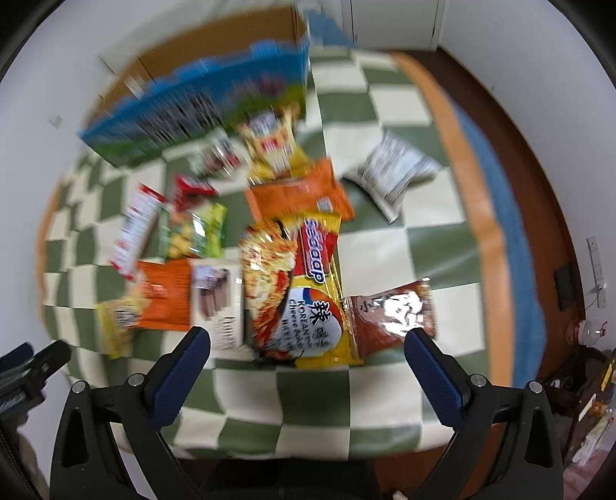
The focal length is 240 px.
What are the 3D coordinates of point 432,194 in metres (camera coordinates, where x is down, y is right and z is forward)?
(-0.084, 0.163, 0.269)

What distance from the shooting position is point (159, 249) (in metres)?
0.30

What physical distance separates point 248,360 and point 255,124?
0.29m

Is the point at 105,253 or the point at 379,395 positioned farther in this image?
the point at 105,253

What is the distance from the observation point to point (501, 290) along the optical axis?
21.9 centimetres

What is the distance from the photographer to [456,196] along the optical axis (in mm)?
263

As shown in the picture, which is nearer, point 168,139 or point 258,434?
point 258,434

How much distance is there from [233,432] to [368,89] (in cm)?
53.6

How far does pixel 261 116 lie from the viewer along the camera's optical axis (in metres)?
0.27

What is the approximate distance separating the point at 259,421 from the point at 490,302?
12.17 inches

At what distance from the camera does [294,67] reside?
19.8 cm

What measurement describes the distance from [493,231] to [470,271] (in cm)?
6.9

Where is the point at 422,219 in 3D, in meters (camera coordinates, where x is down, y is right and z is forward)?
(-0.049, 0.141, 0.262)

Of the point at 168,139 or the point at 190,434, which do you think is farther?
the point at 168,139

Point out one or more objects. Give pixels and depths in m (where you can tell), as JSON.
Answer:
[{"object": "checkered cloth", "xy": [443, 215], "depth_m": 0.260}, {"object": "bottle", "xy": [587, 332]}]

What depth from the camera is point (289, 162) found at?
28.0cm

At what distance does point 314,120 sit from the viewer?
307 millimetres

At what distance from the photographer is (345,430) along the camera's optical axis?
0.21m
